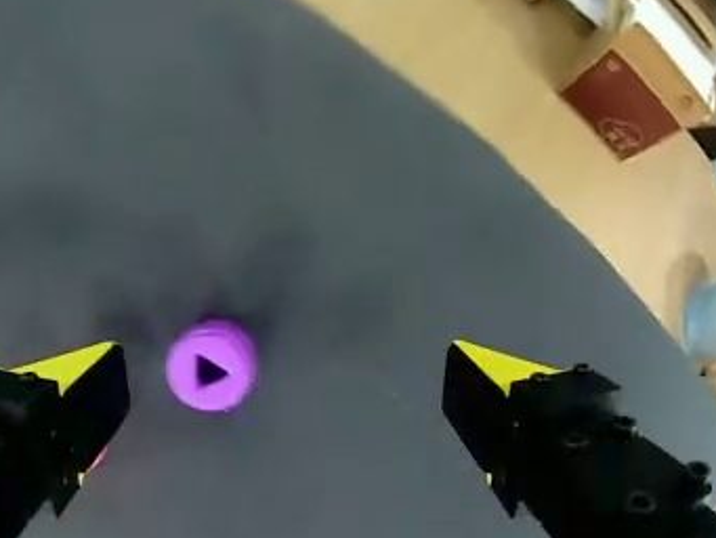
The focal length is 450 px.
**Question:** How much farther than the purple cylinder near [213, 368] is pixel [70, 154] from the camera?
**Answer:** 3.5 cm.

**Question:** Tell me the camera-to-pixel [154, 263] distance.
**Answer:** 20.4 cm.

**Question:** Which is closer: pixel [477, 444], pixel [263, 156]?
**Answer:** Pixel [477, 444].

